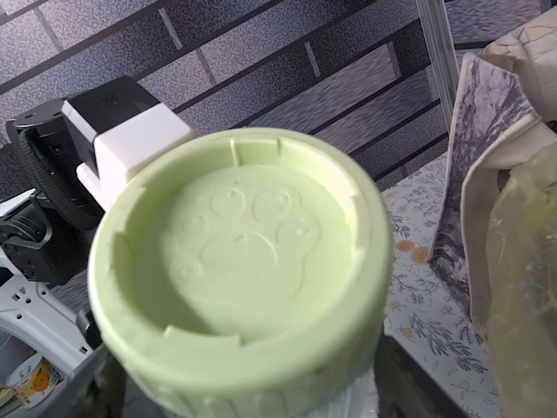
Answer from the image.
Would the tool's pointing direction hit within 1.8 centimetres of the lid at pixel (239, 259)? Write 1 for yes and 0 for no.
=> 0
